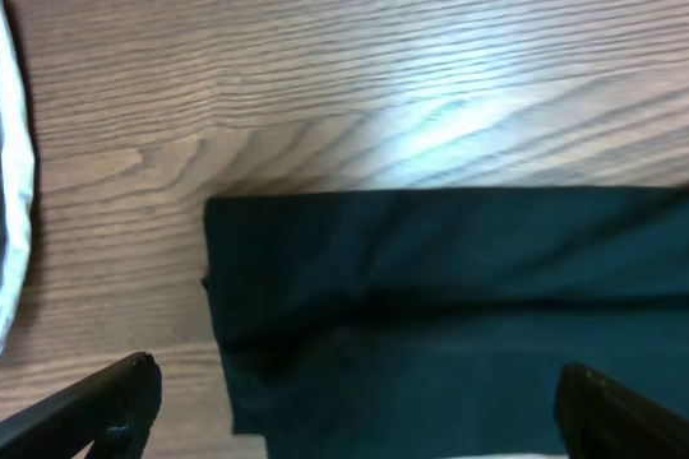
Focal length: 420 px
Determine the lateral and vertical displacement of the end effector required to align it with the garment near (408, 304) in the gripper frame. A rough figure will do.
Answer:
Shift 3 cm right and 7 cm down.
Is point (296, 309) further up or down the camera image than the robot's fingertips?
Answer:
In the camera image, point (296, 309) appears further up.
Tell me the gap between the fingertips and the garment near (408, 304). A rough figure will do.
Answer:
Around 14 cm, I'd say.
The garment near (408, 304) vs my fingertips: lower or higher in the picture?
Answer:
The garment near (408, 304) is higher in the picture.
